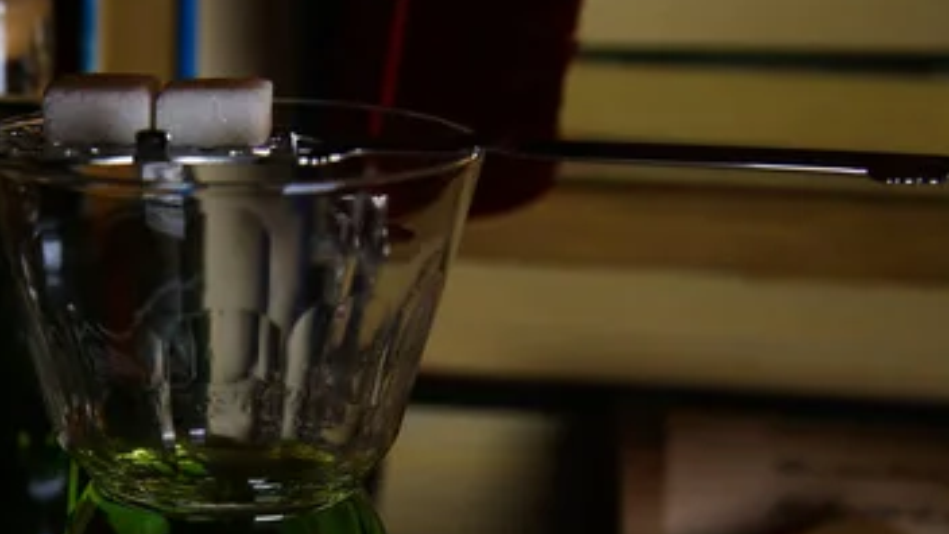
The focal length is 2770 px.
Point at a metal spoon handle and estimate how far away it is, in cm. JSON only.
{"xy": [748, 157], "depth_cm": 45.3}
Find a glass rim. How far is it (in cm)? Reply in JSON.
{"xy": [87, 173], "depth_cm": 44.4}
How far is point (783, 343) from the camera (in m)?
0.610
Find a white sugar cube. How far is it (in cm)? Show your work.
Location: (98, 109)
Edges: (41, 114), (152, 103)
Size in the image = sqrt((152 - 41)^2 + (114 - 103)^2) = 112 px
True size ≈ 1.8 cm
Depth = focal length * true size / size in the image = 2770 * 1.8 / 112 = 44.5 cm
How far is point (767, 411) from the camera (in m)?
0.618
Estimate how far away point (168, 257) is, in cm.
45.7
